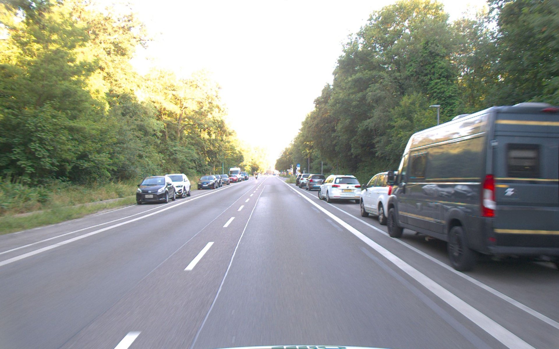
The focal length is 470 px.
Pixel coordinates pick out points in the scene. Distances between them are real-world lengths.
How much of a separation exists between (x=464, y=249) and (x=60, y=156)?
25957mm

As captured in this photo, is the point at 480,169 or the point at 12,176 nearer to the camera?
the point at 480,169

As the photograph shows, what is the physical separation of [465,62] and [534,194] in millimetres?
19415

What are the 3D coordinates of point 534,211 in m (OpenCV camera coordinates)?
(3.69, 0.56, 6.93)

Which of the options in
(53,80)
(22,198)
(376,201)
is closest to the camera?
(376,201)

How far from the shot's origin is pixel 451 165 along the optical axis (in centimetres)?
817

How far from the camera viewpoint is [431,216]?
30.2ft

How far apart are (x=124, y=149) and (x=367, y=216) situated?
2562 cm

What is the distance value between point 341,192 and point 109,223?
12365mm

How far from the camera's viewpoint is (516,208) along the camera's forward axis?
600 centimetres

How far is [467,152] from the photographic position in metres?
7.67

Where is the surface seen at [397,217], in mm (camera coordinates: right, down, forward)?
(2735, 1057, 11328)

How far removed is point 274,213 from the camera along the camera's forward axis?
18228 millimetres

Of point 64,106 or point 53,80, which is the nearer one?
point 53,80

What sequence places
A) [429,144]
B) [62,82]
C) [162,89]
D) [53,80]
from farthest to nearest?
[162,89], [62,82], [53,80], [429,144]

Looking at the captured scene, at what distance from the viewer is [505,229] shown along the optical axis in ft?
22.7

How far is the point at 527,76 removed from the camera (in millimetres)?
22885

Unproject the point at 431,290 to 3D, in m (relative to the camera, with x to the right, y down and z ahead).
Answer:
(1.98, 1.53, 6.33)

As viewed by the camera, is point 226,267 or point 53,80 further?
point 53,80

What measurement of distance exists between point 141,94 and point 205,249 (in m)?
49.6

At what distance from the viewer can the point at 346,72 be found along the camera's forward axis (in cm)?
4628

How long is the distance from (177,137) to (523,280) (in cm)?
6586

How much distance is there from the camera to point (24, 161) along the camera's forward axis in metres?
24.6
